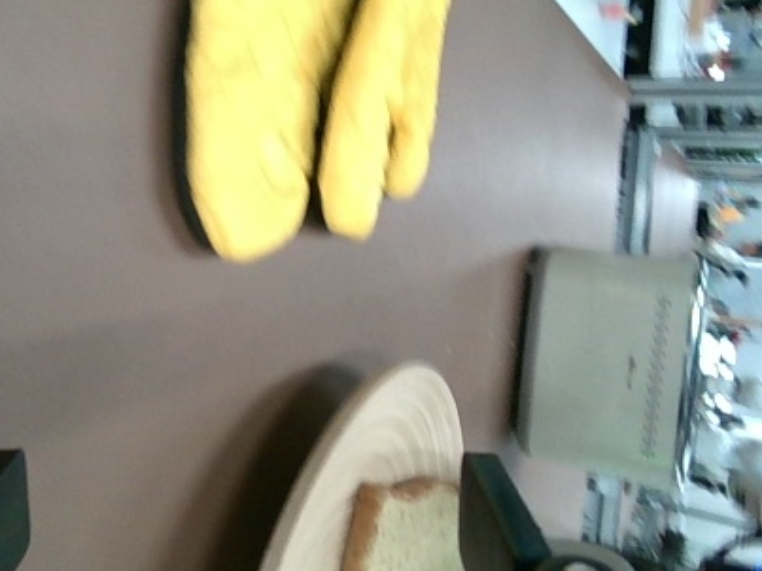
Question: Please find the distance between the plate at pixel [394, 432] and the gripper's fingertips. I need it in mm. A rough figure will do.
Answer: 293mm

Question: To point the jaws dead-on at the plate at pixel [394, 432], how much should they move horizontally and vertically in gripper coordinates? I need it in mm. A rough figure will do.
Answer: 73mm to the right; 90mm down

